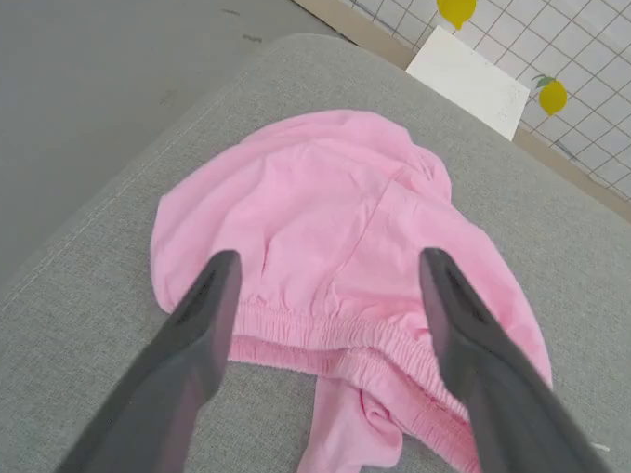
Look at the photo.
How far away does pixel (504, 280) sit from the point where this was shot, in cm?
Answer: The camera is 27.7cm from pixel (504, 280).
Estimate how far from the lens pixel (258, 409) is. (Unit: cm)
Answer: Pixel (258, 409) sits about 25.2cm away.
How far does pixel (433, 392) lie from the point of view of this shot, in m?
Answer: The depth is 0.230m.
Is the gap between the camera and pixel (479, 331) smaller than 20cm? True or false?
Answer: True
